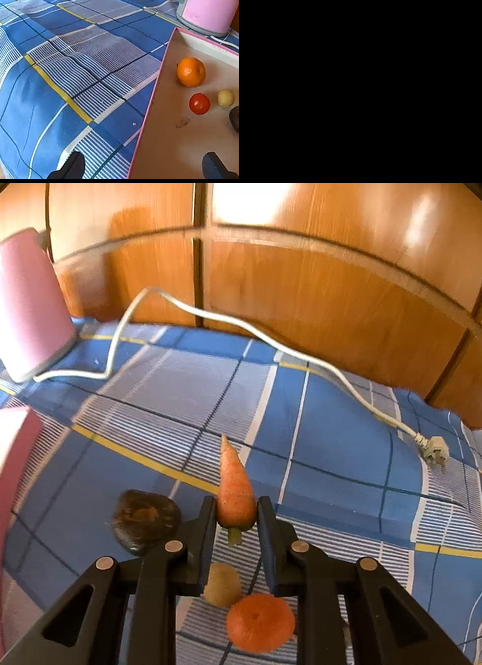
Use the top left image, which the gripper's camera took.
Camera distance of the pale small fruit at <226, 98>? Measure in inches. The pale small fruit at <226, 98> sits about 8.4 inches away.
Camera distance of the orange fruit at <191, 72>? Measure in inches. The orange fruit at <191, 72> sits about 8.4 inches away.
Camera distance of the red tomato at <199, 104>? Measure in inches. The red tomato at <199, 104> sits about 7.6 inches away.
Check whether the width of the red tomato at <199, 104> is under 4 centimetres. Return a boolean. True
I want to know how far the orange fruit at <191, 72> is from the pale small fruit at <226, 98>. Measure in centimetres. 5.9 centimetres
